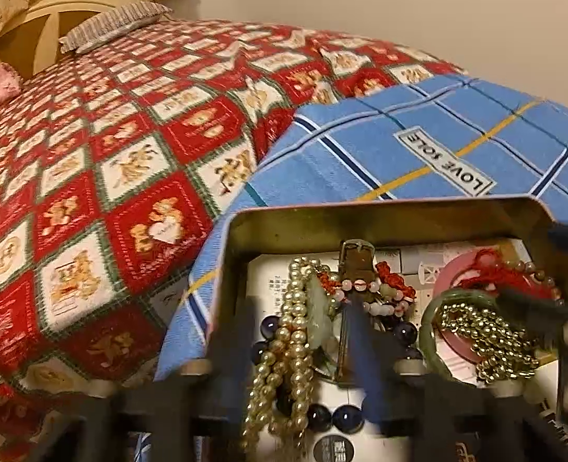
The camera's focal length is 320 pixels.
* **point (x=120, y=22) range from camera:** 1.235 metres
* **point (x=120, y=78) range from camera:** 0.634 metres
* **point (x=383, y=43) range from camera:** 0.526 metres
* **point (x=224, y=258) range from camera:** 0.153 metres
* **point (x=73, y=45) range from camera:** 1.136 metres
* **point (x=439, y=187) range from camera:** 0.233 metres
